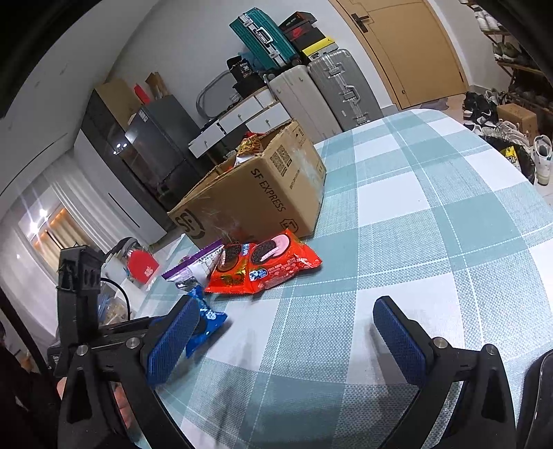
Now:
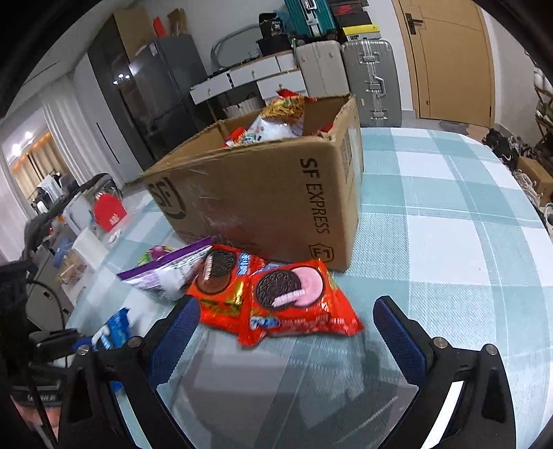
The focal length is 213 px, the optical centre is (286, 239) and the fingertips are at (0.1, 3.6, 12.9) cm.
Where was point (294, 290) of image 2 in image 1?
[272, 249]
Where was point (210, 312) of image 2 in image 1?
[227, 285]
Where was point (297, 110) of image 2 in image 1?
[256, 144]
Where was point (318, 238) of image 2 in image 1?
[282, 215]
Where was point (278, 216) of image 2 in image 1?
[255, 210]
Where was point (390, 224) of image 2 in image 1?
[344, 198]
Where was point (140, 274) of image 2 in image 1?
[178, 271]
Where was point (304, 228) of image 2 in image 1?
[272, 213]
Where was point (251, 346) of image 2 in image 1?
[253, 294]
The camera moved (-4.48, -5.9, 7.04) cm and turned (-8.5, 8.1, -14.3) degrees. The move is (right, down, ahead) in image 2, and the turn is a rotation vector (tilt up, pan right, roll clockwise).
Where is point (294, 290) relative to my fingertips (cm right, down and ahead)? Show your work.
Same point in image 1: (272, 249)
Lens distortion: small
Without the rotation = (272, 249) rotated by (8.5, -8.1, 14.3) degrees = (243, 210)
Parallax in y = 210 - 290 = -80 px
Pixels from centre = 210 - 239 = -29 px
Depth = (focal length × move down - pixels from centre × move ahead) / parallax = (213 × (-5.9) - (-29) × 7.04) / (-80) = (-1256.7 - (-204.16)) / (-80) = -1052.54 / (-80) = 13.2 cm
Right of the camera = (x - centre x) × depth / focal length = (294 - 286) × 13.2 / 213 = 0.5 cm
Down from the camera = (y - centre y) × depth / focal length = (290 - 239) × 13.2 / 213 = 3.2 cm
From the fingertips = (right, down, depth) - fingertips = (0.5, 3.2, 13.2) - (0.1, 3.6, 12.9) = (0.4, -0.4, 0.3) cm
Between the fingers? yes
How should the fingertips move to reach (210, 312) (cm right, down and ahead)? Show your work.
Same point in image 1: (227, 285)
Lens distortion: small
Without the rotation = (227, 285) rotated by (8.5, -8.1, 14.3) degrees = (188, 234)
Parallax in y = 234 - 312 = -78 px
Pixels from centre = 234 - 239 = -5 px
Depth = (focal length × move down - pixels from centre × move ahead) / parallax = (213 × (-5.9) - (-5) × 7.04) / (-78) = (-1256.7 - (-35.2)) / (-78) = -1221.5 / (-78) = 15.7 cm
Right of the camera ≈ -6.1 cm
Down from the camera ≈ 5.9 cm
From the fingertips = (right, down, depth) - fingertips = (-6.1, 5.9, 15.7) - (0.1, 3.6, 12.9) = (-6.2, 2.3, 2.8) cm
Between the fingers? no
